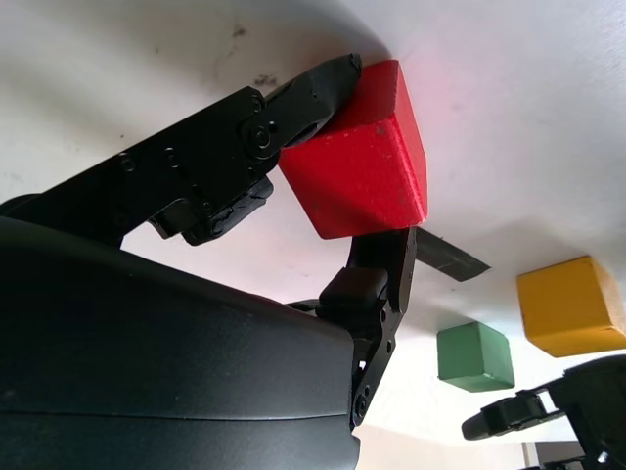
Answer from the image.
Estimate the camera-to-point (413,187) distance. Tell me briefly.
Measured from the camera, point (413,187) is 12.3 centimeters away.

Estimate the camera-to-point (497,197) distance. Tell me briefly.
Measured from the camera, point (497,197) is 20.9 centimeters away.

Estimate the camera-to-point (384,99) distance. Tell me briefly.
Measured from the camera, point (384,99) is 11.9 centimeters away.

